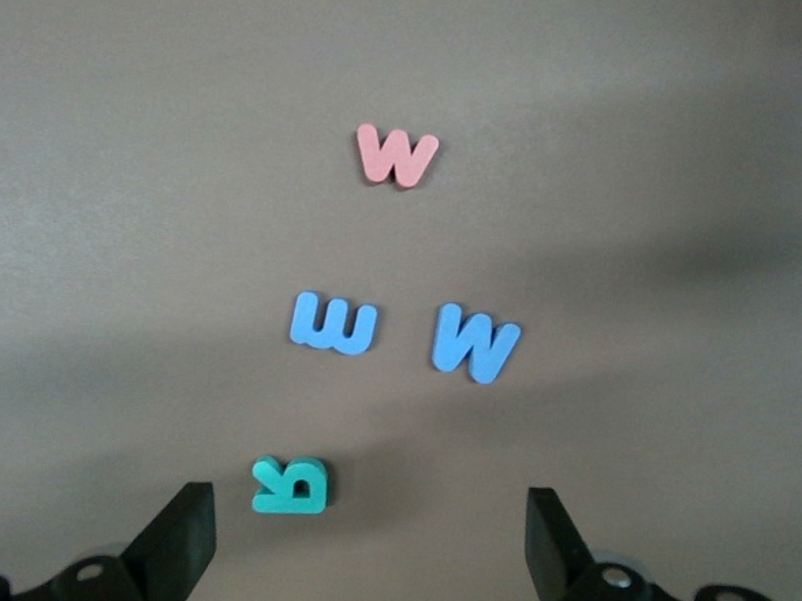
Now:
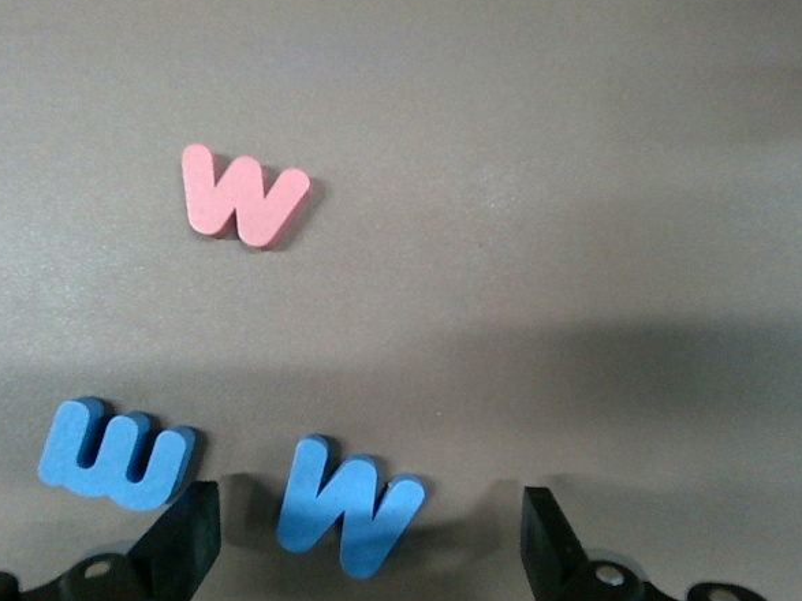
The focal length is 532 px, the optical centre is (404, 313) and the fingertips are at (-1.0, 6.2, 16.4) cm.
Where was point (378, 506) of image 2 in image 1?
[493, 340]
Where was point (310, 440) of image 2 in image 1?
[450, 304]
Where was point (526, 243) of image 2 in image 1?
[572, 171]
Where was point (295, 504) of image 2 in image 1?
[444, 343]
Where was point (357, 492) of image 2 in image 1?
[480, 333]
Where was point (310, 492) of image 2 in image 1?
[452, 335]
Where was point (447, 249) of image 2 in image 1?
[523, 179]
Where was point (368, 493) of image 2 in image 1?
[486, 334]
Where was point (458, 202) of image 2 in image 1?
[528, 148]
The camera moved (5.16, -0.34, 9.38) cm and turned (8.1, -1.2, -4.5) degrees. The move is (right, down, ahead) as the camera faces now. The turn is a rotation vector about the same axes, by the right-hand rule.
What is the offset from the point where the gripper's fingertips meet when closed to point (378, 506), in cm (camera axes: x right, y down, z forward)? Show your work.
Match in image 1: (493, 340)
Lens distortion: small
With the camera's turn undone = (493, 340) rotated by (-8.1, 1.2, 4.5) degrees = (501, 424)
Disparity in x = 501 − 378 = 123 px
Pixels from centre = 501 − 404 = 97 px
Depth = (focal length × move right − pixels from centre × move ahead) ÷ disparity = (532 × 5.16 − 97 × 9.38) ÷ 123 = (2745.12 − 909.86) ÷ 123 = 1835.26 ÷ 123 = 14.9 cm
Right of the camera = (x − centre x) × depth ÷ focal length = (378 − 404) × 14.9 ÷ 532 = -0.7 cm
Down from the camera = (y − centre y) × depth ÷ focal length = (506 − 313) × 14.9 ÷ 532 = 5.4 cm
From the fingertips = (right, down, depth) − fingertips = (-0.7, 5.4, 14.9) − (-1.0, 6.2, 16.4) = (0.3, -0.8, -1.5) cm
If I closed now, would that point be between the fingertips? yes
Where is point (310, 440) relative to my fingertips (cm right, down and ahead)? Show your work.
Match in image 1: (450, 304)
Lens distortion: small
With the camera's turn undone = (450, 304) rotated by (-8.1, 1.2, 4.5) degrees = (459, 384)
Disparity in x = 459 − 310 = 149 px
Pixels from centre = 459 − 404 = 55 px
Depth = (focal length × move right − pixels from centre × move ahead) ÷ disparity = (532 × 5.16 − 55 × 9.38) ÷ 149 = (2745.12 − 515.9) ÷ 149 = 2229.22 ÷ 149 = 15.0 cm
Right of the camera = (x − centre x) × depth ÷ focal length = (310 − 404) × 15.0 ÷ 532 = -2.7 cm
Down from the camera = (y − centre y) × depth ÷ focal length = (440 − 313) × 15.0 ÷ 532 = 3.6 cm
From the fingertips = (right, down, depth) − fingertips = (-2.7, 3.6, 15.0) − (-1.0, 6.2, 16.4) = (-1.7, -2.6, -1.4) cm
If I closed now, would that point be between the fingertips? no
